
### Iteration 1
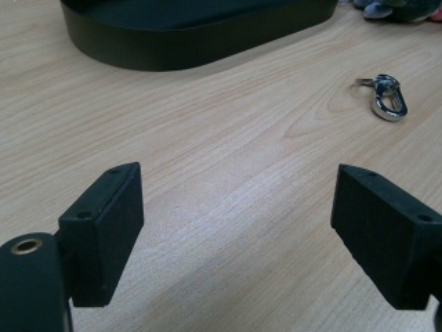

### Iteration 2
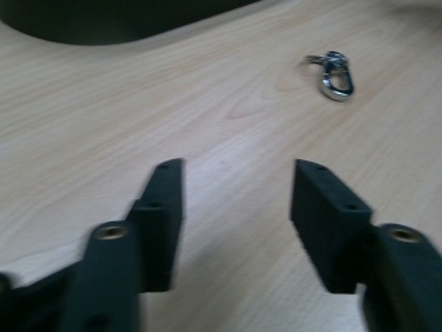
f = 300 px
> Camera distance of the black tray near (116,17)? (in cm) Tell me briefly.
The black tray near (116,17) is at a depth of 18.9 cm.
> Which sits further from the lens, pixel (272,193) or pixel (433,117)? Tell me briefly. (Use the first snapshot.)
Of pixel (433,117) and pixel (272,193), the more remote from the camera is pixel (433,117).
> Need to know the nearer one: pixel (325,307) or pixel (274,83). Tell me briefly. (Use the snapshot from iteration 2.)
From the camera's viewpoint, the closer of pixel (325,307) and pixel (274,83) is pixel (325,307).
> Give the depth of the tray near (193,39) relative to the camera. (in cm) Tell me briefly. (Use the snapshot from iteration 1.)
In camera coordinates, the tray near (193,39) has a depth of 21.5 cm.
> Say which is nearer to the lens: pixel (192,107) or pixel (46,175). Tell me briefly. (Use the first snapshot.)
Of pixel (46,175) and pixel (192,107), the one nearer the lens is pixel (46,175).
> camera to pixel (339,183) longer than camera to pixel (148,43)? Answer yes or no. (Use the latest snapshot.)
no
